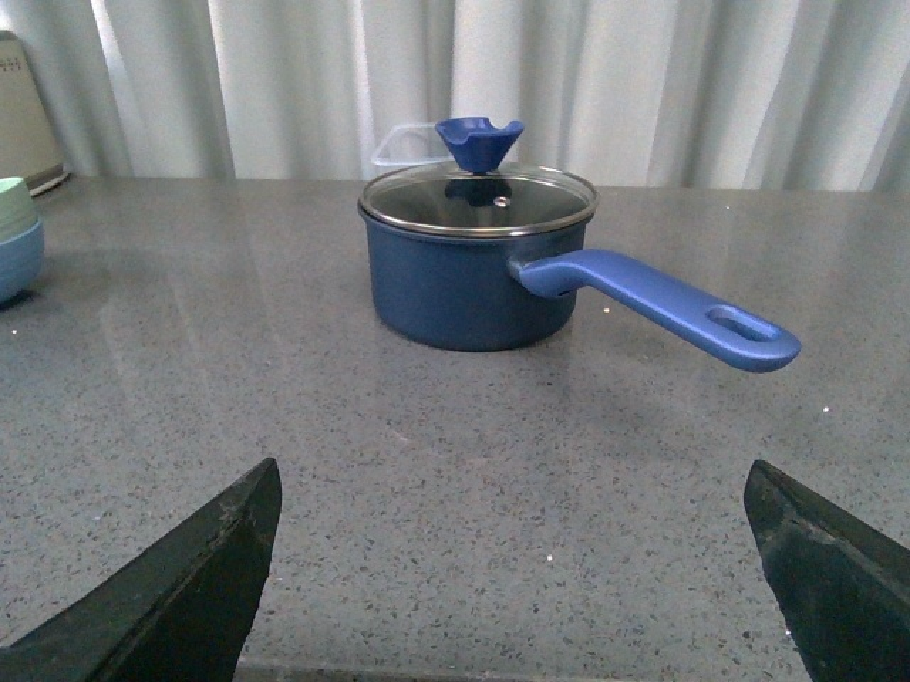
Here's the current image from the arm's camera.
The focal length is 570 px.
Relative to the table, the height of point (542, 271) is 7.8 cm.
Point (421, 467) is 0.0 cm above the table.
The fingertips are 13.6 cm off the table.
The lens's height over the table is 20.7 cm.
